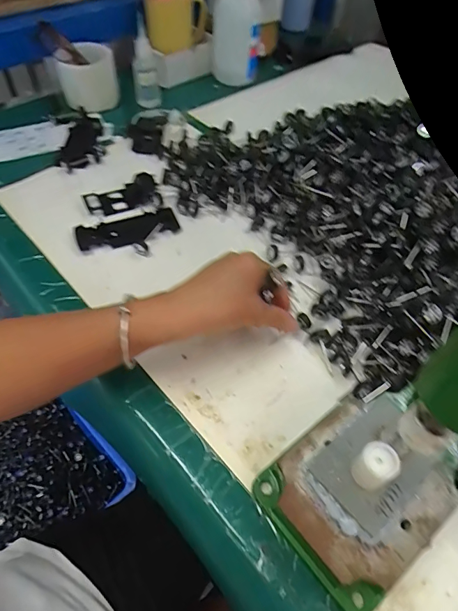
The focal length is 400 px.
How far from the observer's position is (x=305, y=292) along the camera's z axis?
1.542 feet

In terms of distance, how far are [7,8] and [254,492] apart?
2.732 ft

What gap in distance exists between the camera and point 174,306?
34.0 centimetres

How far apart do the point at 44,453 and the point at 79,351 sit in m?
0.73

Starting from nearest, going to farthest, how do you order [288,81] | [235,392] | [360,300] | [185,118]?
[235,392]
[360,300]
[185,118]
[288,81]

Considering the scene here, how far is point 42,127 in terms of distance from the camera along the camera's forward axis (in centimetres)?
65.9

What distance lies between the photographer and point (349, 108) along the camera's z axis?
680mm

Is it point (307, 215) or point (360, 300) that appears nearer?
point (360, 300)

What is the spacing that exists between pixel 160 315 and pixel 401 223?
286mm

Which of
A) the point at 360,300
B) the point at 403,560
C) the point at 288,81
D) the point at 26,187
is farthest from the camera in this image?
the point at 288,81

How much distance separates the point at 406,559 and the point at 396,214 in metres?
0.33

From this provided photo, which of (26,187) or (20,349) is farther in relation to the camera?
(26,187)

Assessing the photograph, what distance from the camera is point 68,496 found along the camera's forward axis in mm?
893

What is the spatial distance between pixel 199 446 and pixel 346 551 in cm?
13.7

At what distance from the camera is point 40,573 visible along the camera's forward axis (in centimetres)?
37.8

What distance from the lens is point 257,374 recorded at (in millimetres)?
395

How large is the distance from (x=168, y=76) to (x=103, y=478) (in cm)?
86.9

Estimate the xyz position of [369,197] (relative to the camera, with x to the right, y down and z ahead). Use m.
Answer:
(0.166, -0.127, 0.482)

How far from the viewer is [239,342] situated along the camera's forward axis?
0.41 metres

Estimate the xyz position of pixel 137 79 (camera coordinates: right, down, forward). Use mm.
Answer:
(-155, -381, 692)

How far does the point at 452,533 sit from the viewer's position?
1.029 ft

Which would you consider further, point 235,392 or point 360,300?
point 360,300

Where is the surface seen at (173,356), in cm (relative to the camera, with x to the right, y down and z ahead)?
(-5.5, 5.0, 39.8)
